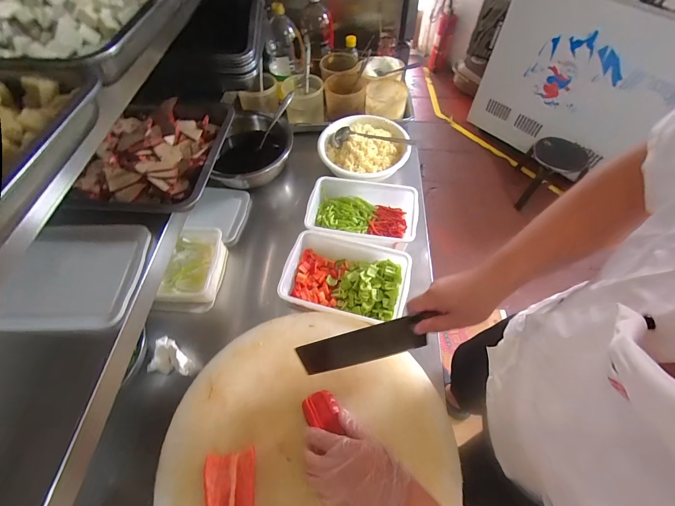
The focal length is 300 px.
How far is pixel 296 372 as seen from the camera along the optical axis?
0.55m

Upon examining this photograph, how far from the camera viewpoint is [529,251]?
40.4cm

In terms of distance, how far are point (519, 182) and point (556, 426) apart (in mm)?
2010

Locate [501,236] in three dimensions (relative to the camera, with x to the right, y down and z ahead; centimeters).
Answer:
(106.0, -10.6, 194.7)

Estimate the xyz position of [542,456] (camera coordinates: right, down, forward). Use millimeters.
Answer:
(200, 198, 295)

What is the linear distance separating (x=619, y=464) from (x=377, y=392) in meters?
0.35

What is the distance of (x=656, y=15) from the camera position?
125.5 centimetres

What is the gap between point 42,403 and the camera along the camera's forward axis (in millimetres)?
432

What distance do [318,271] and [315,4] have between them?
802 millimetres

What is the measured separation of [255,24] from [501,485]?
1.29 meters

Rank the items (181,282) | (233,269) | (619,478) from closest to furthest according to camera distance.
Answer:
(619,478)
(181,282)
(233,269)

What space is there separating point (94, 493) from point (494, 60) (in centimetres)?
248.6

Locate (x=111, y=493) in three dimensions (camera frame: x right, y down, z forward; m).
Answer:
(-0.396, 0.422, 0.530)

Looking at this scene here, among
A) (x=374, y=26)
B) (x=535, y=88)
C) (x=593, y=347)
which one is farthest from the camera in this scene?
(x=535, y=88)

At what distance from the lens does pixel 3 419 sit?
407 millimetres

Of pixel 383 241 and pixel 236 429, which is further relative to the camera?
pixel 383 241

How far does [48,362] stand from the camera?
1.449ft

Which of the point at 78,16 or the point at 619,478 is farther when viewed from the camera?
the point at 78,16

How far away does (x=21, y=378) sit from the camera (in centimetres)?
42.6

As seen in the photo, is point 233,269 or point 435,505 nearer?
point 435,505

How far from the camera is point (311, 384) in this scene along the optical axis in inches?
21.31

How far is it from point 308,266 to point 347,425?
33.3cm

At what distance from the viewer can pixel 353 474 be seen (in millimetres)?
411
